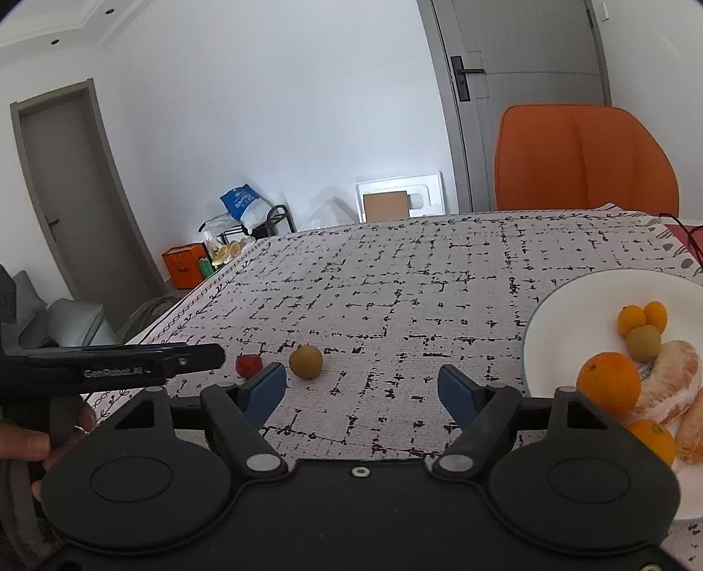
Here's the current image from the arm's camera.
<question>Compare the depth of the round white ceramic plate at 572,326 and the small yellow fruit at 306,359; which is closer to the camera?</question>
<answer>The round white ceramic plate</answer>
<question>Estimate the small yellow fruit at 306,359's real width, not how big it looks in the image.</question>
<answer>2.7 cm</answer>
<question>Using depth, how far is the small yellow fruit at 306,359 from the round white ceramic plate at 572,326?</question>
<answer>19.8 cm</answer>
